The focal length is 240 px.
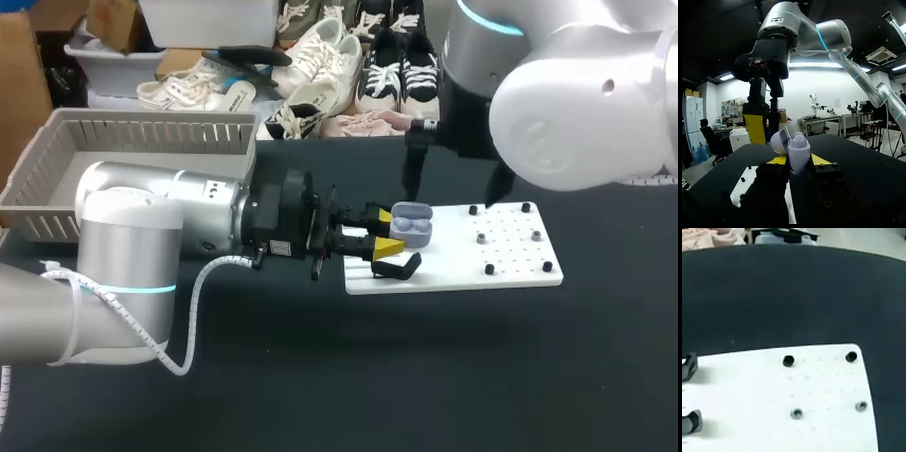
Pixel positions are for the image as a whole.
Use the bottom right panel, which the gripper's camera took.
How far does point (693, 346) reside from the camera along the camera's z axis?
0.272 m

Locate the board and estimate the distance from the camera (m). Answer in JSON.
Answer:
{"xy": [743, 407], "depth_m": 0.244}

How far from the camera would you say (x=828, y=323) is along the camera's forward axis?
12.56 inches

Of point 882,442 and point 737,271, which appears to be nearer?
point 882,442

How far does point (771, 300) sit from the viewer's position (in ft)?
1.048

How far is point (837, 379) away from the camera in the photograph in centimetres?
27.9

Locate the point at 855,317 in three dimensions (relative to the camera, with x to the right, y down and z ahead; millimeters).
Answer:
(88, -36, 334)

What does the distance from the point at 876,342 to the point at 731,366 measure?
0.200 meters

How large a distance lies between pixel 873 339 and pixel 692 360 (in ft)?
0.785

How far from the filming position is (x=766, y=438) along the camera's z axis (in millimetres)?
235

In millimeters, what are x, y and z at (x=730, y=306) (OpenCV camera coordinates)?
(-80, -46, 305)

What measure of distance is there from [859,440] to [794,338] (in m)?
0.145

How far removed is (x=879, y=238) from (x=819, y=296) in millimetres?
1762

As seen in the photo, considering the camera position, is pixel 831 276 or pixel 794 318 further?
pixel 831 276

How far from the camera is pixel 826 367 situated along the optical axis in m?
0.283

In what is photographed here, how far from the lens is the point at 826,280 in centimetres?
35.4

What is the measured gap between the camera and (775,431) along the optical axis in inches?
9.43

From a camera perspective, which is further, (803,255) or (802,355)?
(803,255)
